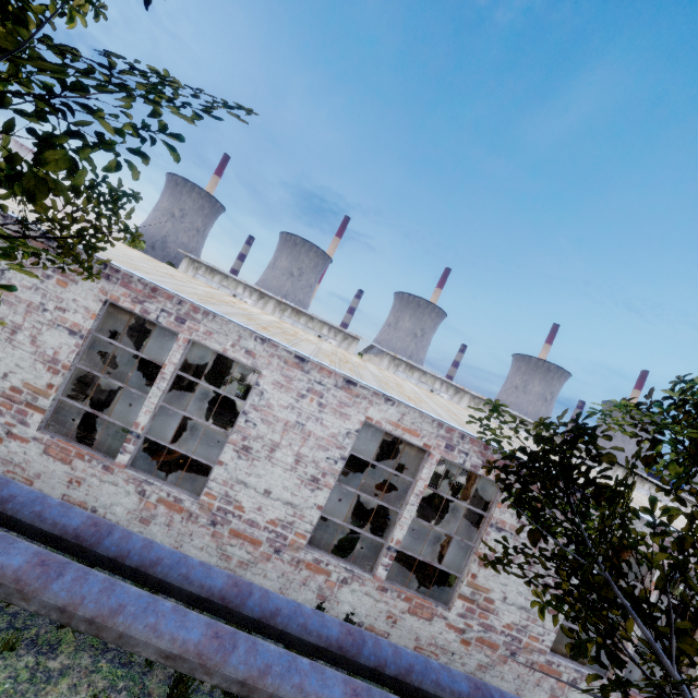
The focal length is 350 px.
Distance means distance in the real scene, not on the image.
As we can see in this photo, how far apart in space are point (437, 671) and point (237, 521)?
463 centimetres

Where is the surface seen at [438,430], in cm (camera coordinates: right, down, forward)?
(208, 188, 809)

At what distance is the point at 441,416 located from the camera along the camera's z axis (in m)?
8.53

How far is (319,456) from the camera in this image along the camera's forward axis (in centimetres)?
786

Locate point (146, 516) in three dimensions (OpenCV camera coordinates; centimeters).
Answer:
(-437, 361, 754)

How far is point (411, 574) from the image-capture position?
36.8 feet

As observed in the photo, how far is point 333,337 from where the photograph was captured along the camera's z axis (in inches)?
1190

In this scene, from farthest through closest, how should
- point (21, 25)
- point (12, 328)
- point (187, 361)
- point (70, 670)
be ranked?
point (187, 361), point (12, 328), point (70, 670), point (21, 25)

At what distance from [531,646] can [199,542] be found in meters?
8.03

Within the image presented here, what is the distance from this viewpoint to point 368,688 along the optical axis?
4.83 metres

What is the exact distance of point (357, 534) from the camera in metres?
9.23

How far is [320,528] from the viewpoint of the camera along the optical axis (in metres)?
11.1

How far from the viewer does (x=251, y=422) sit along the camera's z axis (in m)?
7.75

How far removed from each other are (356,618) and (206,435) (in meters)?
9.44

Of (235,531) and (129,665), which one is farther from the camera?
(235,531)

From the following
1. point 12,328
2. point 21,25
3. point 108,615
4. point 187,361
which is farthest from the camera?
point 187,361

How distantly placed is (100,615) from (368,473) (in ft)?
46.7

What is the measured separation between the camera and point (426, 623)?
797 centimetres

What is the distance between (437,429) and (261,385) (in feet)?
13.7

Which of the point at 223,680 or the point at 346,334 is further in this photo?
the point at 346,334

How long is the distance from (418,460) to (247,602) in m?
12.8

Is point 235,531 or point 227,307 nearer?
point 235,531

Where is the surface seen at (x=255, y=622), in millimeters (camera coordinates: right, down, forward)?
(-1447, 4238, 5414)
